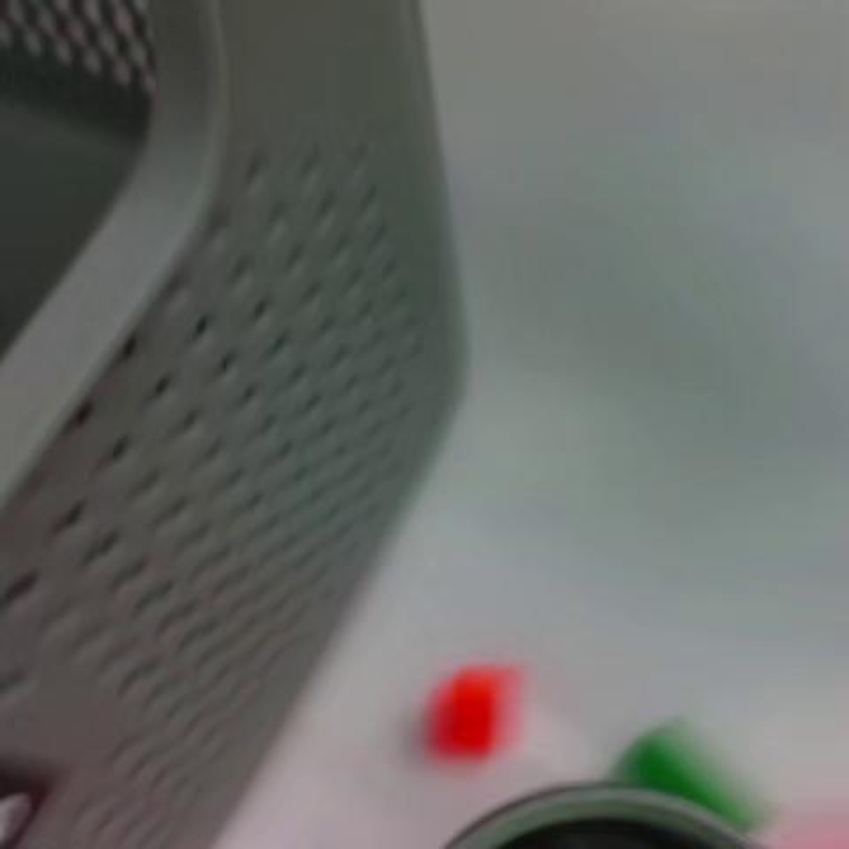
With the gripper at the image centre, which of its sides is more likely to bump the green block located at <669, 761>, right or left? Answer: right
Which side of the image, left or right, is nearer to the green block located at <669, 761>? Answer: right
